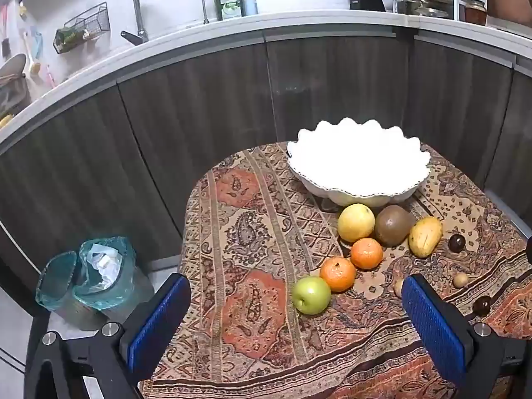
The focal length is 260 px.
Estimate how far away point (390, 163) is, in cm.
52.7
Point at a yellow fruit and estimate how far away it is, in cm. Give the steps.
Pixel: (355, 221)
Opposite edges: (337, 229), (373, 215)
Size in pixels = sqrt((373 - 337)^2 + (229 - 215)^2) = 39 px
True size ≈ 5.7 cm
Depth = focal length * true size / size in pixels = 260 * 5.7 / 39 = 38.0 cm
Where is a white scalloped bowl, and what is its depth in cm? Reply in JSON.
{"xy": [348, 162], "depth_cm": 55.3}
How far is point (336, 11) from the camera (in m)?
0.520
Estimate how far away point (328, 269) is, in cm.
31.9
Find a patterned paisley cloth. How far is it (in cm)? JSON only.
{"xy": [251, 379], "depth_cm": 24.1}
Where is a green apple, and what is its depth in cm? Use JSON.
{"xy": [311, 294], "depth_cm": 28.6}
